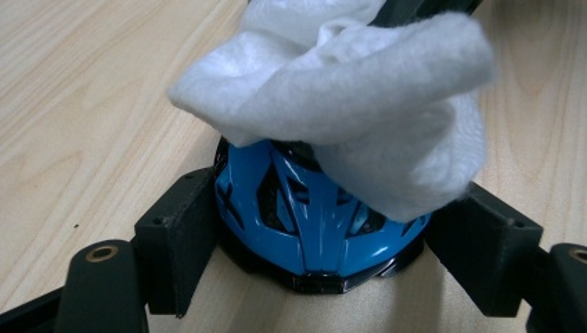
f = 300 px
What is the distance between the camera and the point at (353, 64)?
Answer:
It's 48 millimeters away.
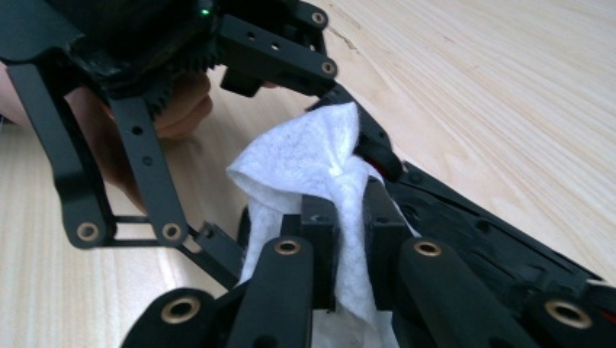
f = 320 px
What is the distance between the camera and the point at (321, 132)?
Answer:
It's 87 millimeters away.
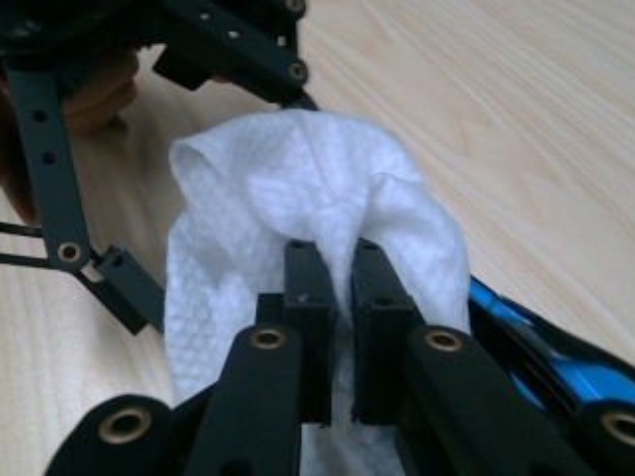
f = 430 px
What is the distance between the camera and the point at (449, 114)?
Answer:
It's 203 millimeters away.
